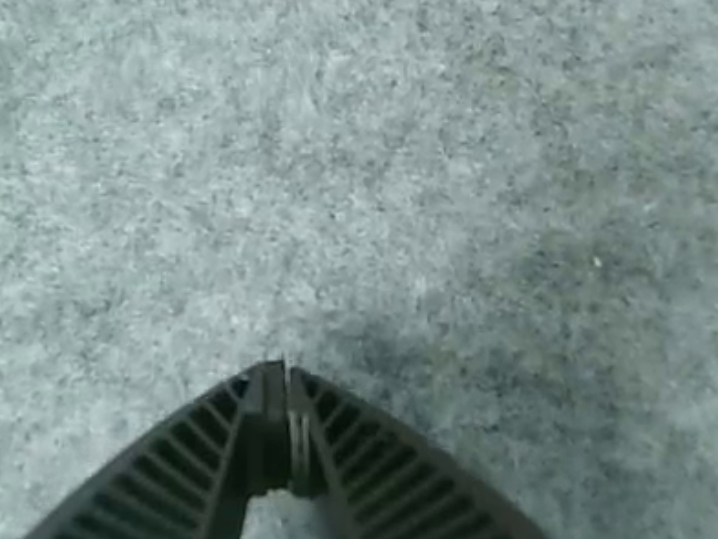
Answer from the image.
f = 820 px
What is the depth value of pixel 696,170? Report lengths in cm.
Roughly 18.2 cm from the viewpoint.
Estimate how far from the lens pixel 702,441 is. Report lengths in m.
The camera is 0.164 m from pixel 702,441.
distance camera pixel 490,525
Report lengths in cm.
9.2 cm from the camera.
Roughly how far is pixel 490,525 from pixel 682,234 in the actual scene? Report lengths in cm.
Approximately 10.7 cm.
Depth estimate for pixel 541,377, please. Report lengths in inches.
Approximately 6.6 in.
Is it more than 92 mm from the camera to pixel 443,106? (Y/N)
Y
